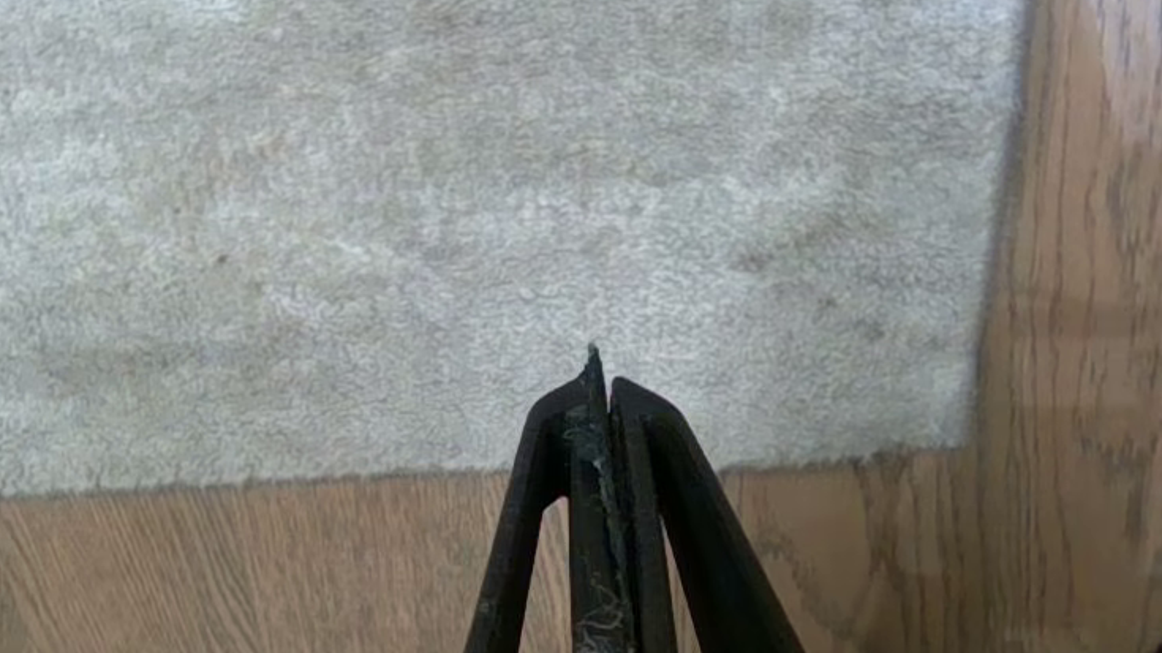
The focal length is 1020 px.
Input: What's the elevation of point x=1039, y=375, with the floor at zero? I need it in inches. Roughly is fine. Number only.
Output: 0
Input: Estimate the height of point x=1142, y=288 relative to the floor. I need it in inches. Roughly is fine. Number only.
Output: 0
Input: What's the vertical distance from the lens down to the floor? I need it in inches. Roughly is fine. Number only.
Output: 18
